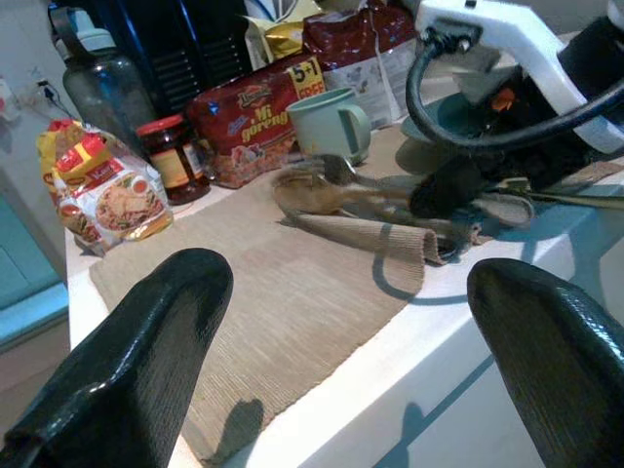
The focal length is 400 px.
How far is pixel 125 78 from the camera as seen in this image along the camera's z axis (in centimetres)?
50.5

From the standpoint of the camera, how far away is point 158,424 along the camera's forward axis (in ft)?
0.225

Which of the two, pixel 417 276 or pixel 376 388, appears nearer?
pixel 376 388

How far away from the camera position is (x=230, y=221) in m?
0.404

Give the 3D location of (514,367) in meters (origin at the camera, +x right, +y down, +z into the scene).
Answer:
(0.042, 0.028, 0.083)

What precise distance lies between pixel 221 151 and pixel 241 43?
0.272 metres

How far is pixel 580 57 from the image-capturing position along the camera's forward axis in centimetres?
16.5

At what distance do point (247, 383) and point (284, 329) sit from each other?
0.127 ft

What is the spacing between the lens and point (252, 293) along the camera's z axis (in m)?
0.266

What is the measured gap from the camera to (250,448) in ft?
0.526

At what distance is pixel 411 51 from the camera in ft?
1.863

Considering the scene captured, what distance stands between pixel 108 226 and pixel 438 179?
1.097ft

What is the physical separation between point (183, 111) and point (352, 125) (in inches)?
8.76

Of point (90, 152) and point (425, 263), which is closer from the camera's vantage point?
point (425, 263)

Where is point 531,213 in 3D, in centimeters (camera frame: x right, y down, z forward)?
(13.1, -1.2, 24.1)

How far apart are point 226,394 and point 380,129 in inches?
17.73

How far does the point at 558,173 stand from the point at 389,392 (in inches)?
5.13

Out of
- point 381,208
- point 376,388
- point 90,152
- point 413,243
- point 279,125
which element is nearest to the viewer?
point 376,388

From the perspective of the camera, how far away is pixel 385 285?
0.232 metres

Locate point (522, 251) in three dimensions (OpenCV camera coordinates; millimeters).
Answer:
(116, 10, 224)

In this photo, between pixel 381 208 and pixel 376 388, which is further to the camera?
pixel 381 208

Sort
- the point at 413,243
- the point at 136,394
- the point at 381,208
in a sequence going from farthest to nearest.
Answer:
the point at 381,208
the point at 413,243
the point at 136,394

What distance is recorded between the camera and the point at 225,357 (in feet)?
0.705
